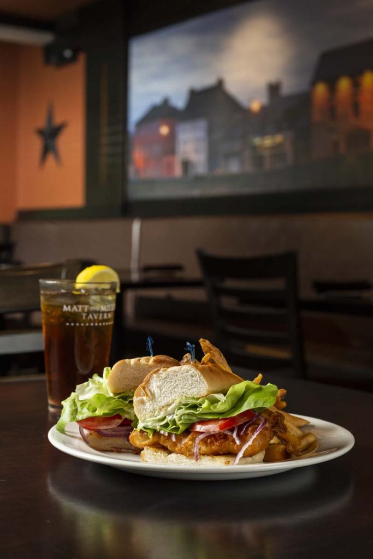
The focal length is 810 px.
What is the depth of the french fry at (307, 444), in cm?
80.2
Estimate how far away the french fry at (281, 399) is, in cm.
83.5
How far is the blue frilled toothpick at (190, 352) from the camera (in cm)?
77.8
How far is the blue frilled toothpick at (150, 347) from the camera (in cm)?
85.0
